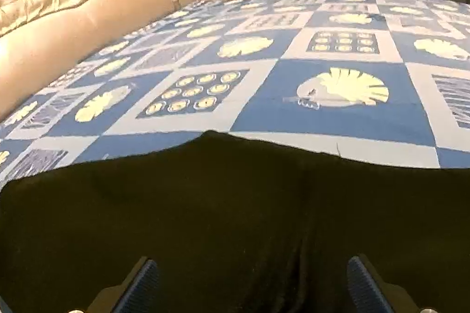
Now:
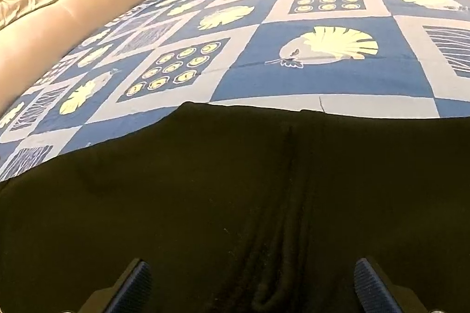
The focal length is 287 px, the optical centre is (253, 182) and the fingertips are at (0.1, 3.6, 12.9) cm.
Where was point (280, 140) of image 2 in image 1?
[297, 176]
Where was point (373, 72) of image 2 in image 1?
[383, 118]
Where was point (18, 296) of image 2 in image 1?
[25, 293]
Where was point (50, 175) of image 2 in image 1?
[66, 182]
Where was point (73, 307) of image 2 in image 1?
[82, 305]
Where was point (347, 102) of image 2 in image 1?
[358, 146]
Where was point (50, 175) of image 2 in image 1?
[66, 181]
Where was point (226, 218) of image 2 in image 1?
[244, 240]
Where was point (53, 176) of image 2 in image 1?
[68, 183]
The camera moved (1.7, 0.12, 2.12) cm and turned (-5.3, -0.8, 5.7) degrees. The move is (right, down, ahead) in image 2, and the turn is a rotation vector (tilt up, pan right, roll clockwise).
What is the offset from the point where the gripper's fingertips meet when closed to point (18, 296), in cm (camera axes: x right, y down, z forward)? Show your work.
In image 1: (25, 293)
Lens distortion: too large to triangulate
Depth ≈ 15.2 cm
Right of the camera ≈ -18.1 cm
Down from the camera ≈ 8.8 cm
From the fingertips = (right, down, depth) − fingertips = (-18.1, 8.8, 15.2) − (0.1, 3.6, 12.9) = (-18.2, 5.2, 2.3) cm
Between the fingers? no
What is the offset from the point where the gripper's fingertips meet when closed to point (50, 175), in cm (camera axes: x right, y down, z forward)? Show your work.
In image 1: (66, 182)
Lens distortion: too large to triangulate
Depth ≈ 24.5 cm
Right of the camera ≈ -21.1 cm
Down from the camera ≈ -0.7 cm
From the fingertips = (right, down, depth) − fingertips = (-21.1, -0.7, 24.5) − (0.1, 3.6, 12.9) = (-21.2, -4.3, 11.6) cm
Between the fingers? no
